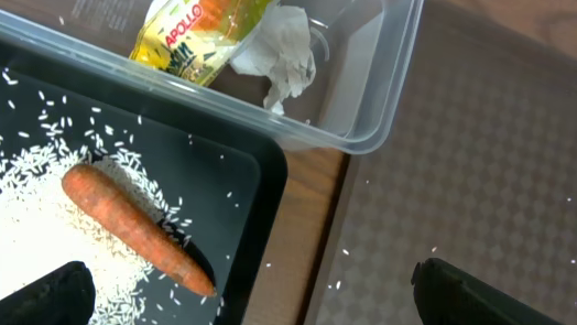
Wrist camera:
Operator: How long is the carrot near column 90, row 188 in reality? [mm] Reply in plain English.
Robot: End to end, the carrot near column 90, row 188 spans about 120 mm.
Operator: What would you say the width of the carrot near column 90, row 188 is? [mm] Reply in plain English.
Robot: The real-world width of the carrot near column 90, row 188 is close to 21 mm.
